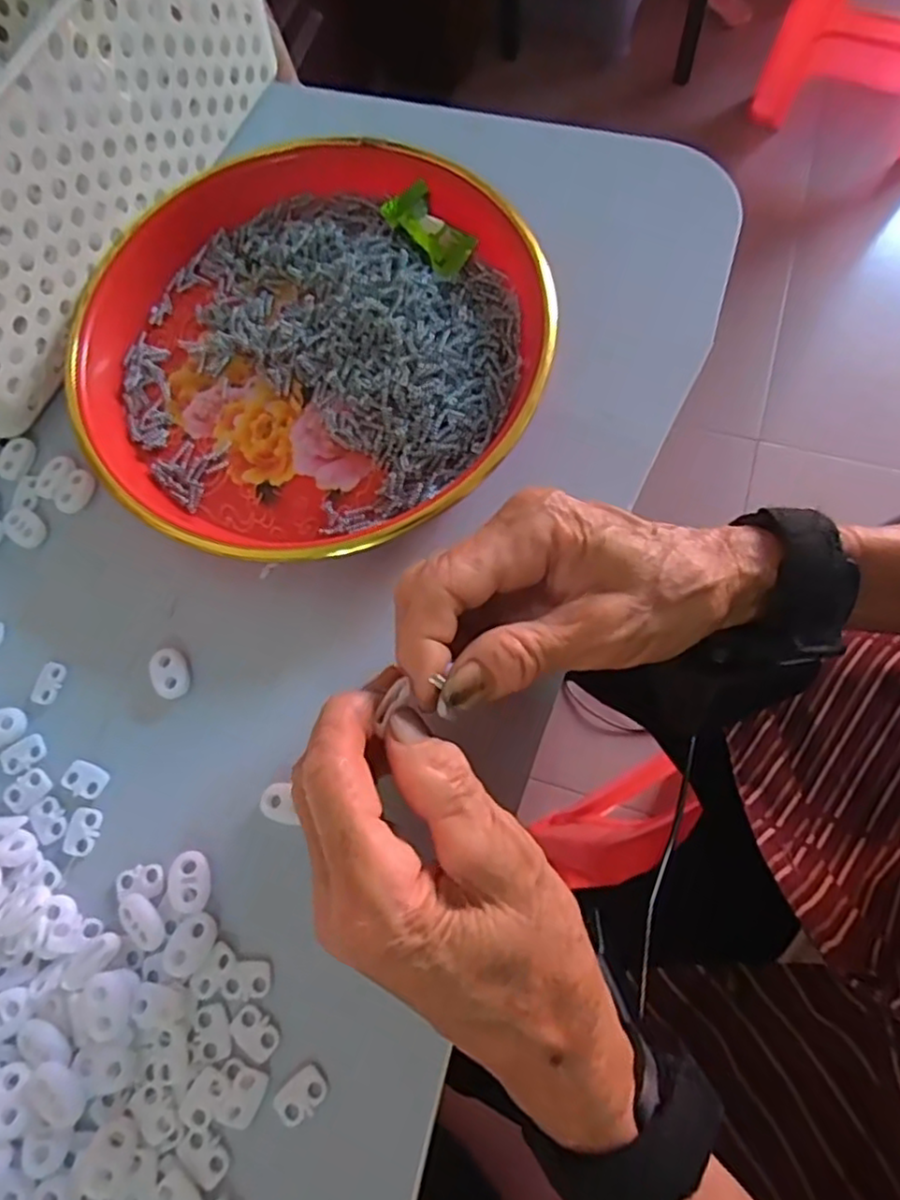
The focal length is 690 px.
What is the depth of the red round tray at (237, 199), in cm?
31.8
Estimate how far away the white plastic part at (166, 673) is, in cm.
29.0
